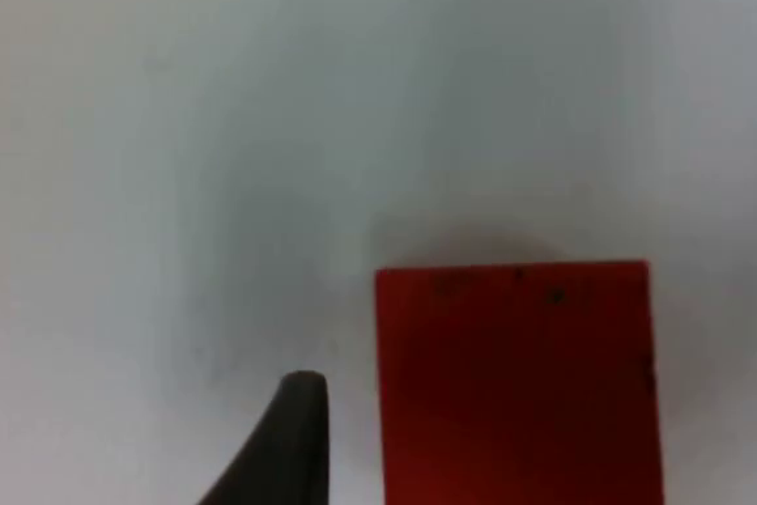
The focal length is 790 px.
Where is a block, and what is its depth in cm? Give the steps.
Position in the image: (515, 380)
Edges: (379, 391), (655, 381)
Apparent span = √((655 − 379)² + (391 − 381)²) = 276 px
Physical span ≈ 5.0 cm
Distance = focal length × physical span ÷ apparent span = 790 × 5.0 ÷ 276 = 14.3 cm
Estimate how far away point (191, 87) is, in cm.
19.8
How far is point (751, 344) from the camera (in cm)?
18.5
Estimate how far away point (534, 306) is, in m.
0.147
